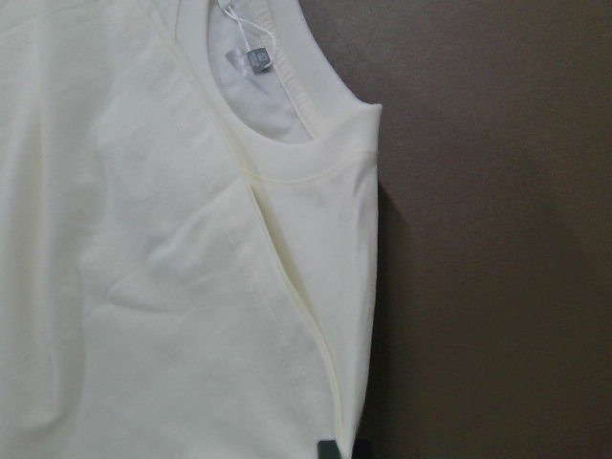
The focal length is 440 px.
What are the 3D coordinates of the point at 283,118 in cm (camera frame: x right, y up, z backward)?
(-1.3, 6.2, -24.8)

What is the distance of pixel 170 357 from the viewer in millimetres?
261

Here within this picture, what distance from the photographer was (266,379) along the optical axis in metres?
0.235

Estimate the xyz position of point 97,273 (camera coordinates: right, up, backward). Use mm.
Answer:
(-132, -28, -278)

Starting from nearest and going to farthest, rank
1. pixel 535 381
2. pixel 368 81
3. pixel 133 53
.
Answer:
pixel 535 381 → pixel 368 81 → pixel 133 53

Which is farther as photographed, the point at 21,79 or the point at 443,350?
the point at 21,79

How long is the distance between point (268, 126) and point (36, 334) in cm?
20.0

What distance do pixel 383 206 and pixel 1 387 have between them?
0.260m

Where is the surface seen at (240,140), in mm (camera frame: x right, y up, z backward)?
(-38, 51, -254)

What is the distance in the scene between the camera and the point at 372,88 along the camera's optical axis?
24.4 cm

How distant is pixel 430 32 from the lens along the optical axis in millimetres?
241

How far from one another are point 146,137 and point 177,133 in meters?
0.018

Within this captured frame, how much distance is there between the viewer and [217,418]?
244 mm

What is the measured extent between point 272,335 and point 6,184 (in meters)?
0.197

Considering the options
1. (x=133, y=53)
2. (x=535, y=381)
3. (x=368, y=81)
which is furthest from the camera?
(x=133, y=53)

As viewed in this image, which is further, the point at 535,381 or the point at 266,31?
the point at 266,31

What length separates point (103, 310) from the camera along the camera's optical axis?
0.904 ft

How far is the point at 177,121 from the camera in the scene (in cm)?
26.1

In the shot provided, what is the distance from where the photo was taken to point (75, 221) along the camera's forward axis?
0.922 feet

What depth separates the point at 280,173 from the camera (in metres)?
0.248

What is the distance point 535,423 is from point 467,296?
0.067 meters

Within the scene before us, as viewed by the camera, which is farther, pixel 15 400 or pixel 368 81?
pixel 15 400

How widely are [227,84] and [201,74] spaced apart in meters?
0.018
